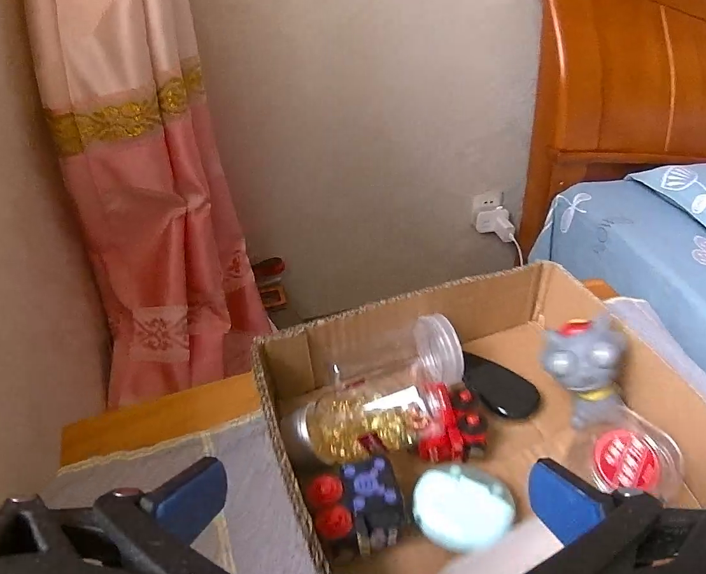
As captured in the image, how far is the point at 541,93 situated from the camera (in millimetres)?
909

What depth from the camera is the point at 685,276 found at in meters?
0.672

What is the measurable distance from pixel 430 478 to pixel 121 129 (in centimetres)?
52.6

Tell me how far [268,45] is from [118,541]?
0.917 m

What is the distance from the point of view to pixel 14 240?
429 mm

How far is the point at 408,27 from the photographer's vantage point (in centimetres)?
87.1

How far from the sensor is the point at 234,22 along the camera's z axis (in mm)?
778

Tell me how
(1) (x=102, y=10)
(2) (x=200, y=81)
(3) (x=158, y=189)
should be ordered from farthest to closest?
1. (2) (x=200, y=81)
2. (3) (x=158, y=189)
3. (1) (x=102, y=10)

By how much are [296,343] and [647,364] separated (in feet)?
0.804

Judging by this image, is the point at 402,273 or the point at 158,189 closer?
the point at 158,189

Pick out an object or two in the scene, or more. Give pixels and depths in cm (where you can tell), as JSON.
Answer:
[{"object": "white charger", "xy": [494, 220], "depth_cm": 114.9}, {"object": "blue flowered bedspread", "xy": [669, 254], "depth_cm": 72.4}, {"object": "wooden headboard", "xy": [676, 69], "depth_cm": 88.4}, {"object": "corrugated cardboard box", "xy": [288, 432]}, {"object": "pink curtain", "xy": [141, 176], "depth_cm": 57.3}]

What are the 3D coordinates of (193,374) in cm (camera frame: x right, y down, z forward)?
(-23.4, 12.2, 65.6)

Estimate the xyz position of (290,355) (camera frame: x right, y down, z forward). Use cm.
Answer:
(-4.3, 4.7, 32.5)

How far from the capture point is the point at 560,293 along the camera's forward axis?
14.44 inches

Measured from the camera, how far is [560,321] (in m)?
0.375

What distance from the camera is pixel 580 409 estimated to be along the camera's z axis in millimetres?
270

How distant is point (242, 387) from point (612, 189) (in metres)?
0.903

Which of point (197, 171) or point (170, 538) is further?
point (197, 171)
